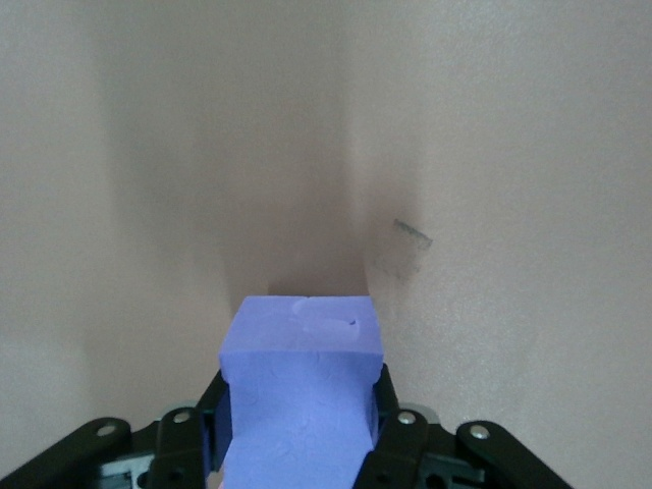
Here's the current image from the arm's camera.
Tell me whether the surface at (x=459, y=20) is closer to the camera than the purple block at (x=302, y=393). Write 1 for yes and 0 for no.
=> 0
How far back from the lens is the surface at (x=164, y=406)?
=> approx. 21.6cm
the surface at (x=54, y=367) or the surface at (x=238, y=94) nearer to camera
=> the surface at (x=238, y=94)
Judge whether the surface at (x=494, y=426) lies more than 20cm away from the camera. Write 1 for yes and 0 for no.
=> 0
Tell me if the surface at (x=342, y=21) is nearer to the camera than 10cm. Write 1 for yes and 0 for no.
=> 0
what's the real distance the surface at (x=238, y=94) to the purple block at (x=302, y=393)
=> approx. 13.2cm
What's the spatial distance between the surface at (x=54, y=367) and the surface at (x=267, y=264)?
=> approx. 14.0cm
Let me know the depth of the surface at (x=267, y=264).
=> approx. 19.3cm
